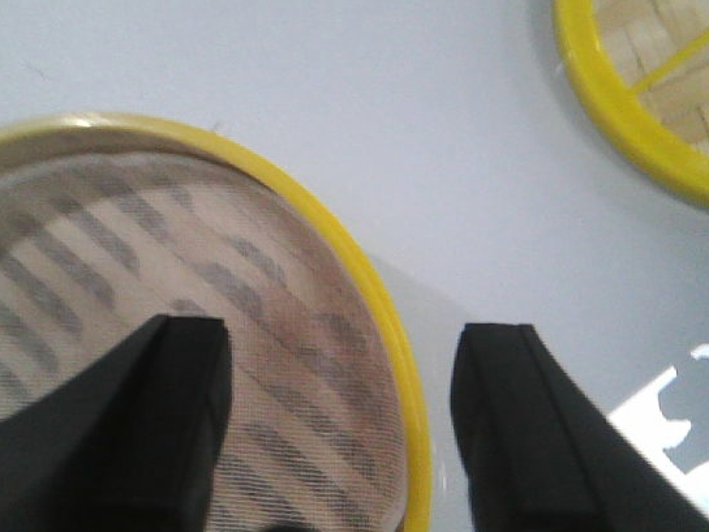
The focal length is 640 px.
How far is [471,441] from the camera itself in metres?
0.102

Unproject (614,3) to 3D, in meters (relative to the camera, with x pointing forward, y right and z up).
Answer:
(0.299, 0.123, 0.124)

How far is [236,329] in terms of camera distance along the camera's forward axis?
0.858ft

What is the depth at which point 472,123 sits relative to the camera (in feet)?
1.059

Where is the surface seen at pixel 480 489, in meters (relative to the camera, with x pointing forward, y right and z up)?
(0.094, 0.018, -0.032)

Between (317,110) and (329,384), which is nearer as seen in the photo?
(329,384)

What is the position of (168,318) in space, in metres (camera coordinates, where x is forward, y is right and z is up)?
(0.112, -0.033, -0.009)

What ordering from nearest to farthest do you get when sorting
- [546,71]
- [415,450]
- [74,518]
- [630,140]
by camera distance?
1. [74,518]
2. [415,450]
3. [630,140]
4. [546,71]

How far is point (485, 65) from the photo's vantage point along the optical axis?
1.068 ft

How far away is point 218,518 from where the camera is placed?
0.842ft

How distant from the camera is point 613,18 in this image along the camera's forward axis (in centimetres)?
29.9

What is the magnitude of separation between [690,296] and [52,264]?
28.3 centimetres

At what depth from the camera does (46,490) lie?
2.67 inches

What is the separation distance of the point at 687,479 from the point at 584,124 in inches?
6.66

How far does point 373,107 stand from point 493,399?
0.256 m

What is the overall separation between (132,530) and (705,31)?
0.313m

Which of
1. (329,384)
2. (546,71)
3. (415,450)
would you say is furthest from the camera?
(546,71)

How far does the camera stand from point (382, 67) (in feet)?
1.083

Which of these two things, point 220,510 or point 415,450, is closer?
point 415,450

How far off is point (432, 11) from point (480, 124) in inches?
2.65

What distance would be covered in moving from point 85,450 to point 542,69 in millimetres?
303

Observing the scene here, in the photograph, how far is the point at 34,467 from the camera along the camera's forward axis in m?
0.070

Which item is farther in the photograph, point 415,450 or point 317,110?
point 317,110
